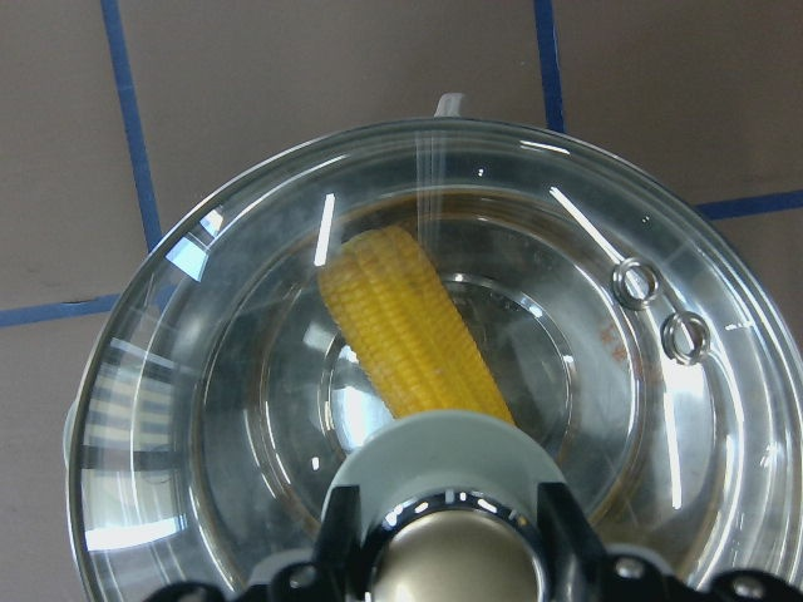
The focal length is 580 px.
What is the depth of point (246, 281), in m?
0.226
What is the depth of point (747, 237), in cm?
32.7
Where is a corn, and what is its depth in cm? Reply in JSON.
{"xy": [385, 297], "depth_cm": 24.8}
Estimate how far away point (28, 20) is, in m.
0.333
